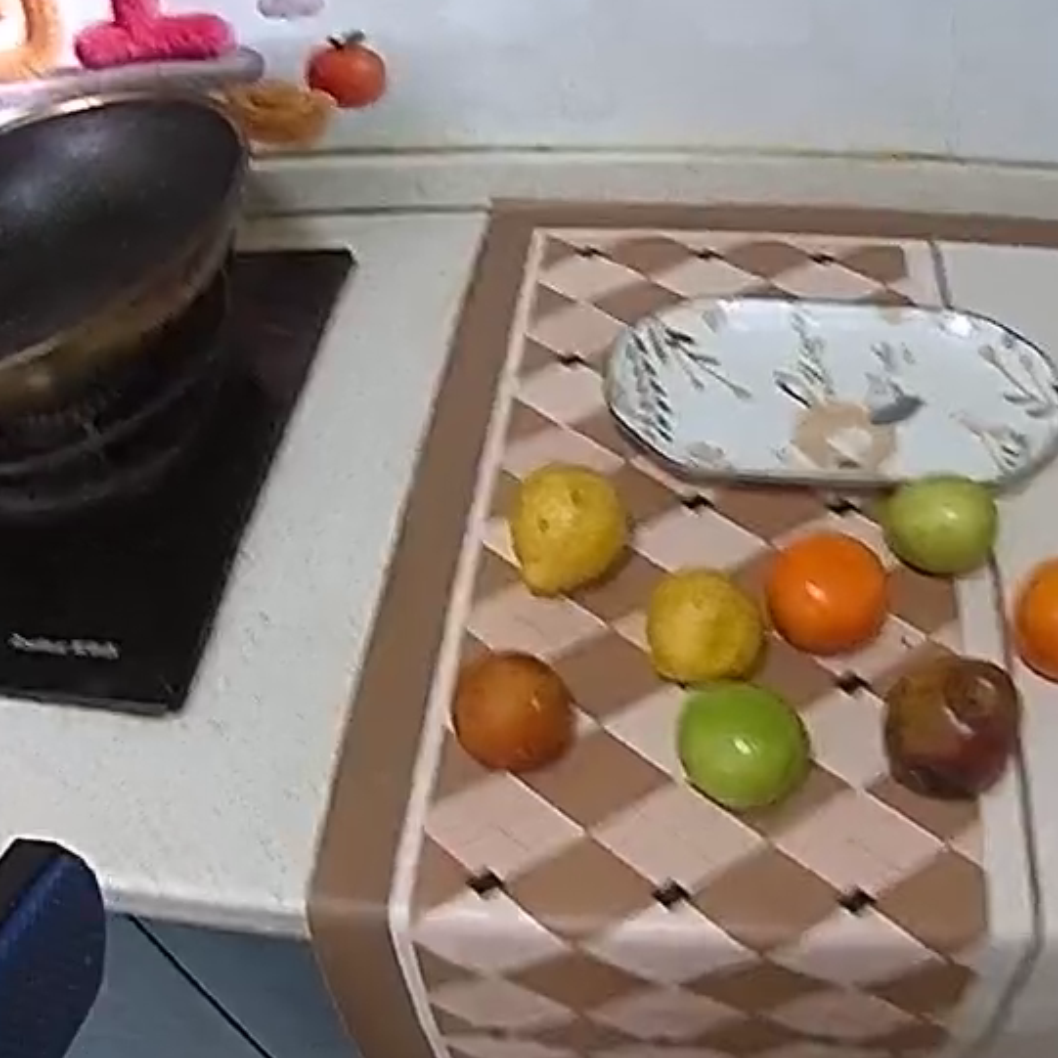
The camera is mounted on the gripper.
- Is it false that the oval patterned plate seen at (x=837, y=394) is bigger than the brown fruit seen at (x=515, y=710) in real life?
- no
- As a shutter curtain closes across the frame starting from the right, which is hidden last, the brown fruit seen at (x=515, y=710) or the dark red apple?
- the brown fruit
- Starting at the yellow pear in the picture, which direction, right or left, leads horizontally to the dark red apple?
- right
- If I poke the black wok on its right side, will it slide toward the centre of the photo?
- no
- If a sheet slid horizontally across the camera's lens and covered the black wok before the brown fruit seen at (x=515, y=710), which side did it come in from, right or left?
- left
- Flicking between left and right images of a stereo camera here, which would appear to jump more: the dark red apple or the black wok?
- the dark red apple
